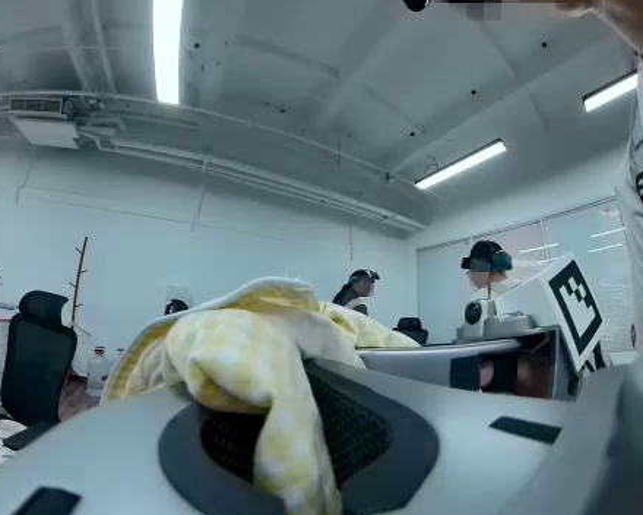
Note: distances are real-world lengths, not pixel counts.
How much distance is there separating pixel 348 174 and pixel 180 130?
2.683 m

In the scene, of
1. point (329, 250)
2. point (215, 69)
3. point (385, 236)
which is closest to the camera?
point (215, 69)

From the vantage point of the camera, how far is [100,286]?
1704mm

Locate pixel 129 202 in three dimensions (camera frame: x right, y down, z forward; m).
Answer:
(-2.287, -0.667, 2.001)

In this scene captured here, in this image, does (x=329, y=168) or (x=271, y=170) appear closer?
(x=271, y=170)

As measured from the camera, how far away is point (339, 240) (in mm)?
3510

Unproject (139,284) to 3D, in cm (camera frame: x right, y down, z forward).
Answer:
(-202.2, 32.3, 196.0)

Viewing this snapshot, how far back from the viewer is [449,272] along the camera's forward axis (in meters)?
3.418

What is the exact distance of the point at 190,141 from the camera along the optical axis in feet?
7.827

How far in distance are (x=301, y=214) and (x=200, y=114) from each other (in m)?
1.925

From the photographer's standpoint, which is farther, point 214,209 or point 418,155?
point 418,155

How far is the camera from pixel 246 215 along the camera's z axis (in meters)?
2.783

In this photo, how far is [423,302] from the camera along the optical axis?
376.9 cm

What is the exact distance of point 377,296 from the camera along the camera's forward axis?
3.701m

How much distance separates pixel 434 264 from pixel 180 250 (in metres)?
3.873

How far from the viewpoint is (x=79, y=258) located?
63.13 inches

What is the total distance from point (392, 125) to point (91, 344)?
15.359 feet

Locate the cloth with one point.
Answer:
(262, 385)
